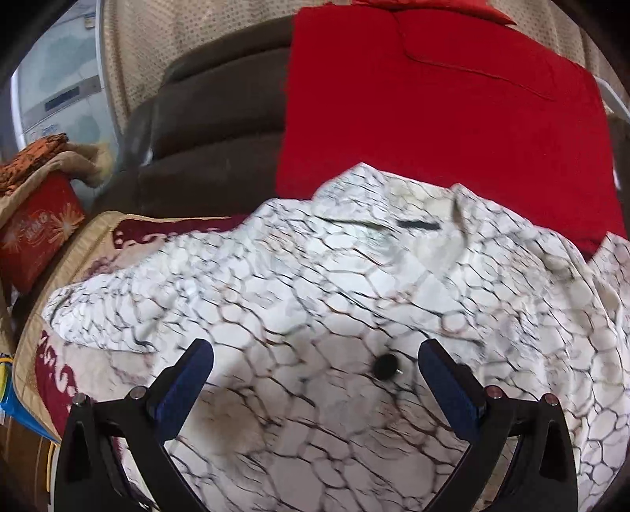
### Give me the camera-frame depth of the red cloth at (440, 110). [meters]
About 0.348 m

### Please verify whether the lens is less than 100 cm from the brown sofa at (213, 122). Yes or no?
Yes

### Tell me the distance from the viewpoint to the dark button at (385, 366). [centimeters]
About 17.9 cm

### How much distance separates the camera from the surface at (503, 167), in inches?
About 12.9 in

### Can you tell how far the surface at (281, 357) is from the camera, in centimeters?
About 18.3 cm

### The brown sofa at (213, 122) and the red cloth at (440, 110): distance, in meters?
About 0.524 m

